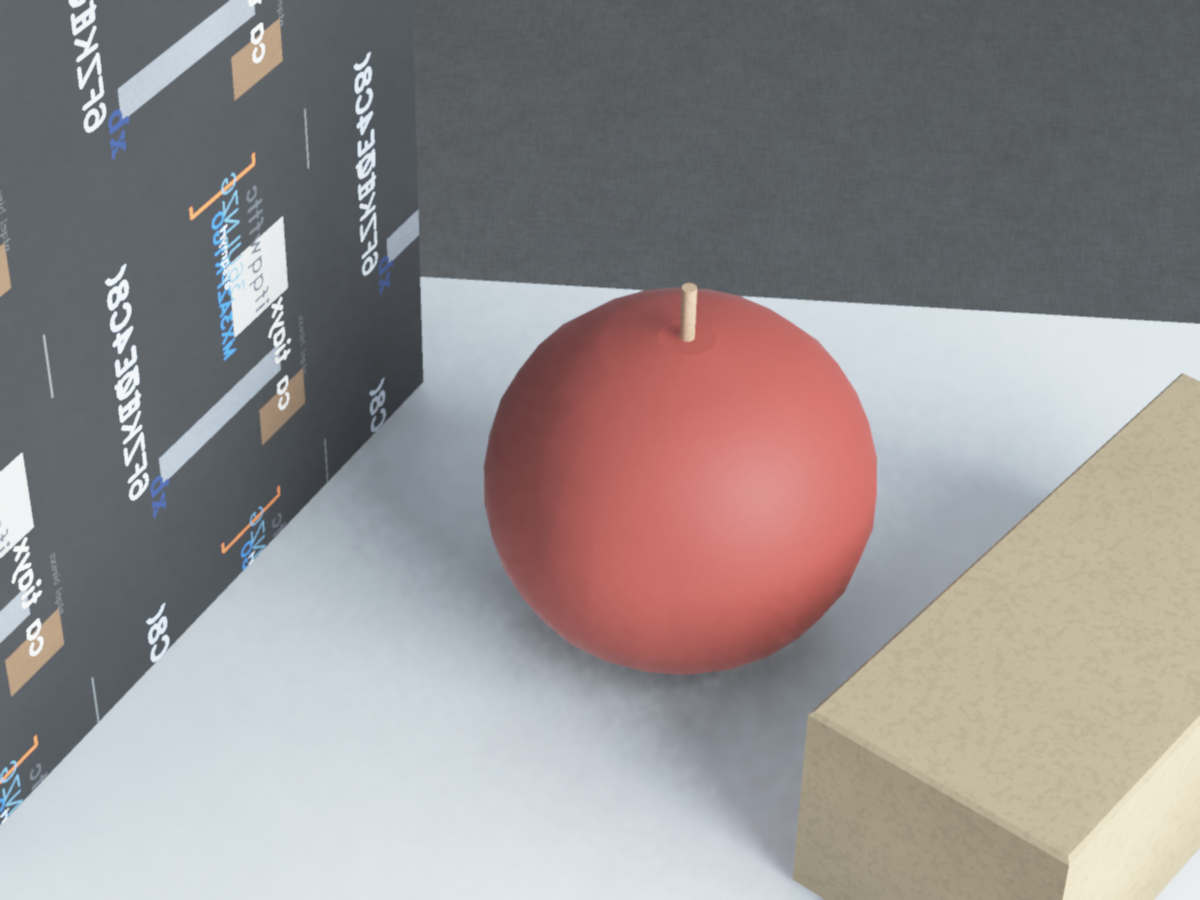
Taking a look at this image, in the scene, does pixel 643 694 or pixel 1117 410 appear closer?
pixel 643 694

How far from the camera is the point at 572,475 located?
447mm

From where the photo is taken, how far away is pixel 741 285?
10.267 feet

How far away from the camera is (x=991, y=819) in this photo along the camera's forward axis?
406 mm

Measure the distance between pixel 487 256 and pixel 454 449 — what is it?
2646 mm

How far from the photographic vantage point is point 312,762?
466 mm

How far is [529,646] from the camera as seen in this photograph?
1.602 ft

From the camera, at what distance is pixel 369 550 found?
0.507 m

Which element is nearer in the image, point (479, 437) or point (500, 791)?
point (500, 791)

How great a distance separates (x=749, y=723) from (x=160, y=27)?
0.156m

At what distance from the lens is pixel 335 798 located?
459 millimetres

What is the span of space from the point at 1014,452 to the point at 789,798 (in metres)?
0.104

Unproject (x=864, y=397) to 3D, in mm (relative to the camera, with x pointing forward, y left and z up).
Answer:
(545, -53, 10)

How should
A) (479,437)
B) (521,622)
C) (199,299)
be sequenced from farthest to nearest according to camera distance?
1. (479,437)
2. (521,622)
3. (199,299)

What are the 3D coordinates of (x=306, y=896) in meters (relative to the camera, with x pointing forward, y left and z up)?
(0.443, 0.047, -0.072)

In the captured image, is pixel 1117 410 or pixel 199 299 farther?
pixel 1117 410

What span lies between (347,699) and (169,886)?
1.98 inches

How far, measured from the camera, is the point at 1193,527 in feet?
1.496

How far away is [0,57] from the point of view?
0.385 meters

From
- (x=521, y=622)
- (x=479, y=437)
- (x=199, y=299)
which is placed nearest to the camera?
(x=199, y=299)

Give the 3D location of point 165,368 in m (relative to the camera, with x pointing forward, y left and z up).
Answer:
(0.453, 0.072, 0.013)

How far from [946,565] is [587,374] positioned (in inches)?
3.61

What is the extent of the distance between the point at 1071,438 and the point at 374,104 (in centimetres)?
15.2
